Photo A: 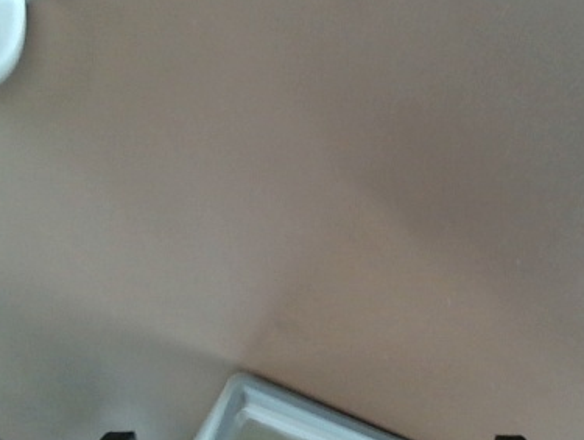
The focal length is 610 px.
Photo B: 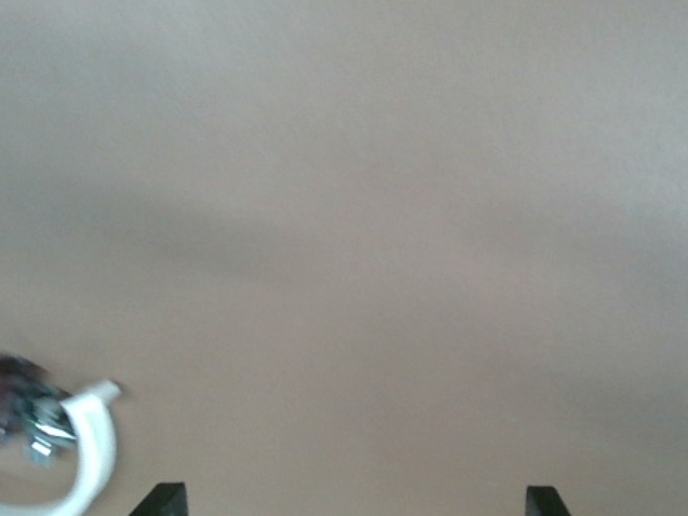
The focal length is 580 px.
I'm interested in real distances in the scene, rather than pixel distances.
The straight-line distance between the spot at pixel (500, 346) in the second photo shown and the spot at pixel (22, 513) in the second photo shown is 39.3 centimetres.
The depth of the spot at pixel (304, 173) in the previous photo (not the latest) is 34.4 centimetres.
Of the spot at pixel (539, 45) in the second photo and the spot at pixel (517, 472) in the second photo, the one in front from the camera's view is the spot at pixel (539, 45) in the second photo.
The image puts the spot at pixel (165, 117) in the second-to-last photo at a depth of 34.4 centimetres.
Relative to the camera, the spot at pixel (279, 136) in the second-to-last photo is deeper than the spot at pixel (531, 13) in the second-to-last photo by 8.3 centimetres.
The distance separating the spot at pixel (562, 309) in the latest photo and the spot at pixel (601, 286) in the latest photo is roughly 3.0 centimetres.
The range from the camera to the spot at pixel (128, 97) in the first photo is 34.3 centimetres.
